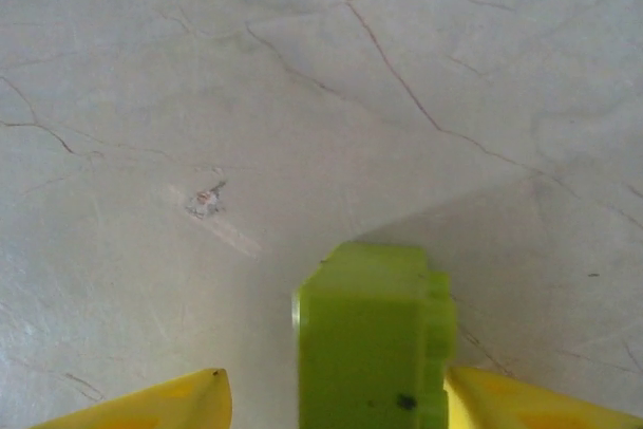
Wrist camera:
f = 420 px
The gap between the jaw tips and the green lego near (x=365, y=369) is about 1.3 in.
